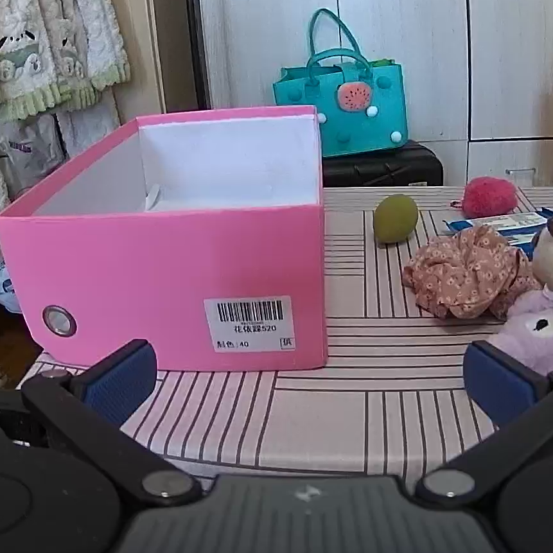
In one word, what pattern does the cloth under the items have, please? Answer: Striped
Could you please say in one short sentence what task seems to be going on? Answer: The gripper seems to be getting ready to sort or pack small items into a box.
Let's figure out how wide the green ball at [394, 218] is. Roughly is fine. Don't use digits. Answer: Forty-four millimetres
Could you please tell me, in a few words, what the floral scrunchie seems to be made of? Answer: Soft gathered fabric
